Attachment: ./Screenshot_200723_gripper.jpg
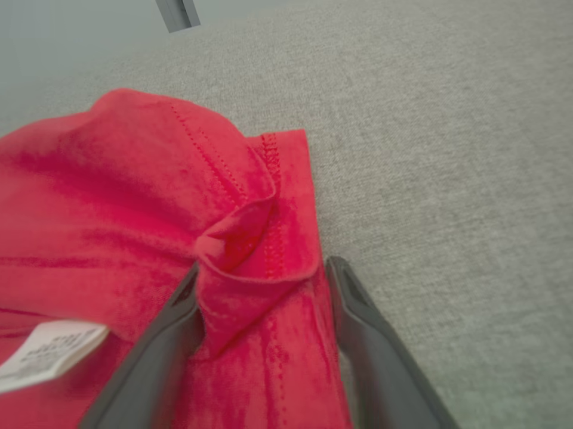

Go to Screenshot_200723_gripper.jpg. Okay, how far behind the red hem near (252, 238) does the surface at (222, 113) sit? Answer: ~4.9 centimetres
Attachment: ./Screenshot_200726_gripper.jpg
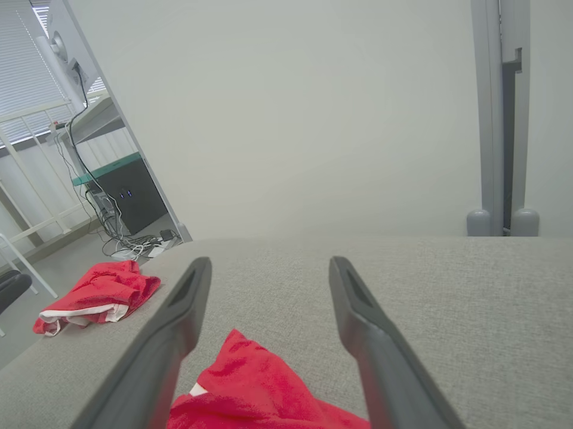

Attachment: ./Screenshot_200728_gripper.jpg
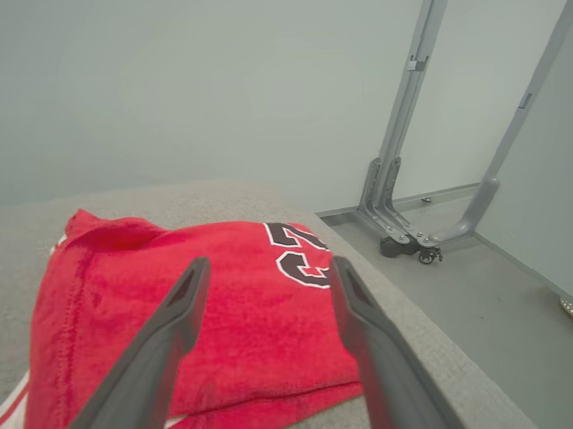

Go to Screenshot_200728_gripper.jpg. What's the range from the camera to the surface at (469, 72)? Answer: ~84.7 centimetres
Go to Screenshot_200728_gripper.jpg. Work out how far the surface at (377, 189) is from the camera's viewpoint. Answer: ~92.9 centimetres
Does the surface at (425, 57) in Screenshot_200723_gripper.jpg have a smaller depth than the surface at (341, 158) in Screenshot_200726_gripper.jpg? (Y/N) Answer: Y
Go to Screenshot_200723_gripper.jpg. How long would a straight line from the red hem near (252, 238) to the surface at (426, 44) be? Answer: ~14.2 centimetres
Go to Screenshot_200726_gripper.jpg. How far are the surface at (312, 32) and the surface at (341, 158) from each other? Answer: ~25.3 centimetres
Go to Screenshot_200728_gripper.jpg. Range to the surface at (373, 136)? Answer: ~86.4 centimetres
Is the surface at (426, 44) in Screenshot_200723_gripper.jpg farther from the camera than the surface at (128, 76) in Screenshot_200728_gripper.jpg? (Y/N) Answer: N
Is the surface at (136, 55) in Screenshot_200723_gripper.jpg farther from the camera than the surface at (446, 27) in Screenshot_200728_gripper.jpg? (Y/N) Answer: N
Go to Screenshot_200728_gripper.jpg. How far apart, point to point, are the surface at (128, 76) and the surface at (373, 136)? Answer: ~62.8 centimetres
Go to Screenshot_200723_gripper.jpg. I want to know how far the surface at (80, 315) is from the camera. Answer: ~8.6 centimetres
